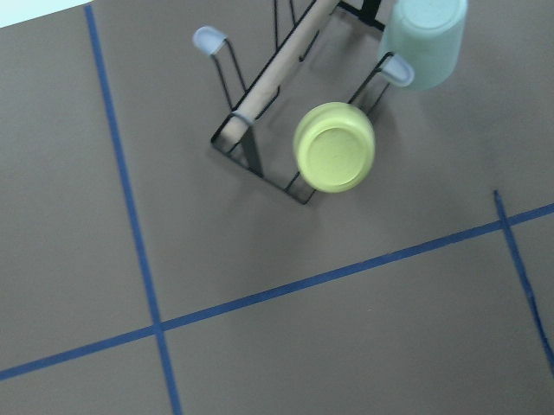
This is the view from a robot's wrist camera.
Prompt: distance camera the spot at column 14, row 288
Response: That's 18 inches.

Prompt: Measure the straight-line distance from the spot at column 294, row 279 to the spot at column 2, row 382.
Response: ~13 inches

Prompt: From the spot at column 454, row 367, how far is the spot at column 14, row 288?
Response: Approximately 19 inches.

Prompt: Estimate the camera's range to the spot at column 294, row 279.
Response: Somewhere near 18 inches.

